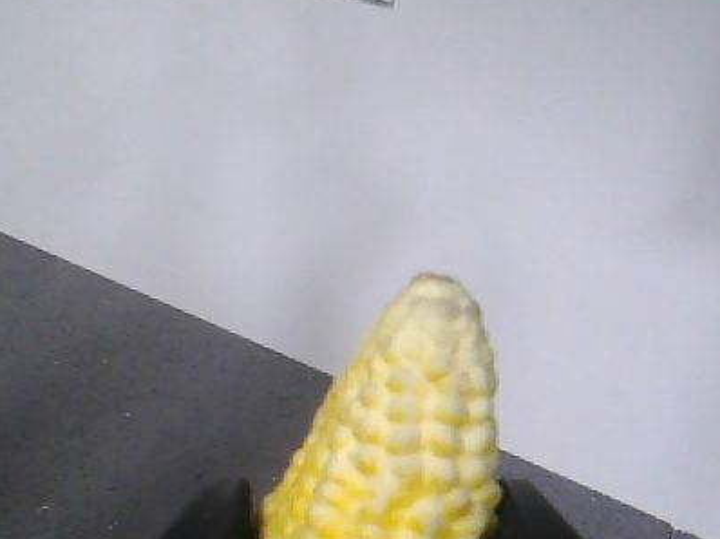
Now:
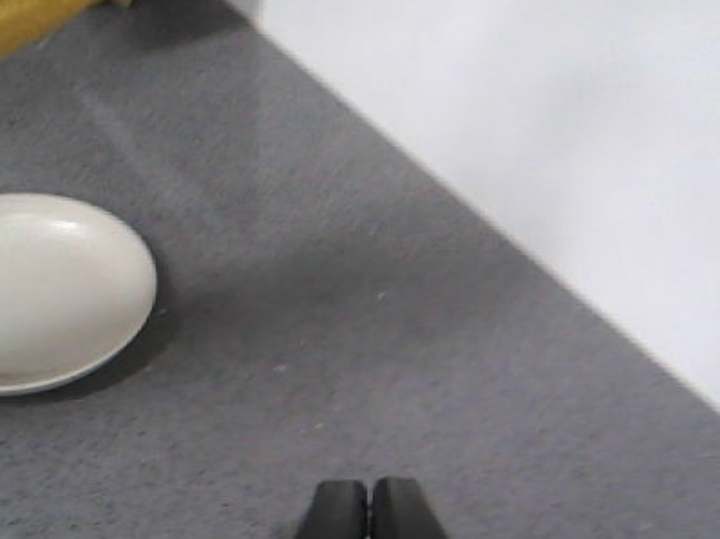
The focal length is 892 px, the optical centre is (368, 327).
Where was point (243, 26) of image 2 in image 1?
out of view
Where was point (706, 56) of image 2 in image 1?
[340, 141]
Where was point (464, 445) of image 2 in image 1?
hidden
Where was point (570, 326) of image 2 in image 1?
[307, 392]
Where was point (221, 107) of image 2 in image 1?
out of view
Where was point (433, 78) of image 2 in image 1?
[125, 212]
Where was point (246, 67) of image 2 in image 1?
out of view
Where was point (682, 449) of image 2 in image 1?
hidden
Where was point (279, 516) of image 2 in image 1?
out of view
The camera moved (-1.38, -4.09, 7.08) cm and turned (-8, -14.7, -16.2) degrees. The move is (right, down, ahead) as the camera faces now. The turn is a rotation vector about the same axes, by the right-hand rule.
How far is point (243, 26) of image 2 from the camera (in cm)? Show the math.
Same point in image 1: out of view, so can't triangulate
Depth ~ 98.8 cm
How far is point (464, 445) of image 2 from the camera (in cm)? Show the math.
Same point in image 1: hidden, so can't triangulate
Depth ~ 64.2 cm
